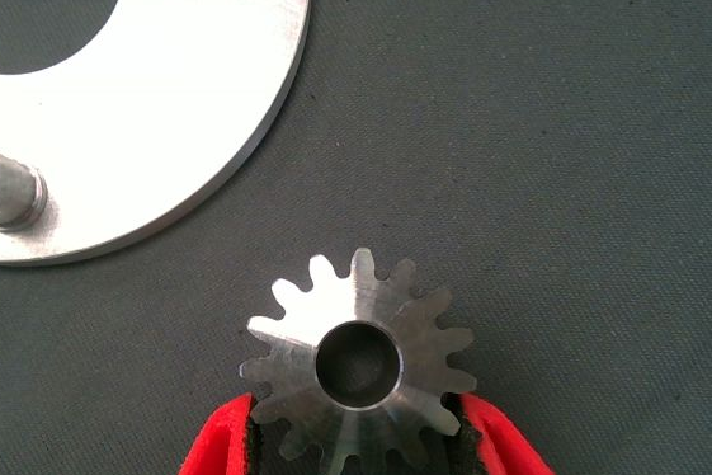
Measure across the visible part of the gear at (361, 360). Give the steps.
True size ≈ 3.6 cm
Endpoints: (283, 439), (430, 292)
Size in pixels = sqrt((430 - 283)^2 + (439 - 292)^2) = 208 px
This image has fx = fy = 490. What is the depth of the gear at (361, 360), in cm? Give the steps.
Distance = focal length * true size / size in pixels = 490 * 3.6 / 208 = 8.5 cm
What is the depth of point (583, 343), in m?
0.109
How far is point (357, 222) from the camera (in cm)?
11.2
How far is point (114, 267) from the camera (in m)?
0.111
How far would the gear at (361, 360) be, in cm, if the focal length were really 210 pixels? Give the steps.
Distance = focal length * true size / size in pixels = 210 * 3.6 / 208 = 3.6 cm
